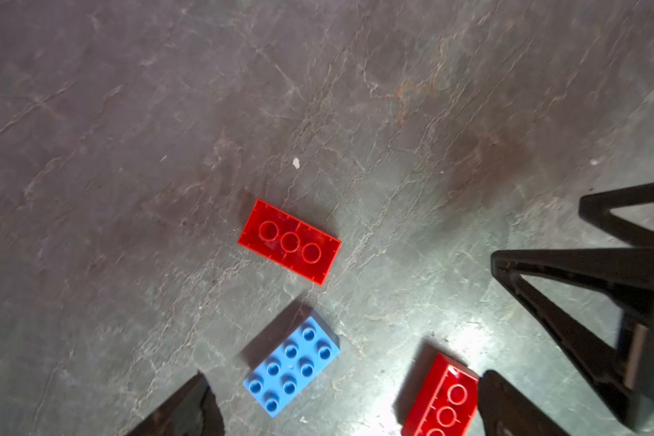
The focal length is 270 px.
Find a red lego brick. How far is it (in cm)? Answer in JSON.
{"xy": [297, 246], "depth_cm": 18.5}
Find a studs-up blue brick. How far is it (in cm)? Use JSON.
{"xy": [308, 349], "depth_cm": 18.8}
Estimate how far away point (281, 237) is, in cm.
18.5
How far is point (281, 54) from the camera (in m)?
0.20
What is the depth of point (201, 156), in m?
0.20
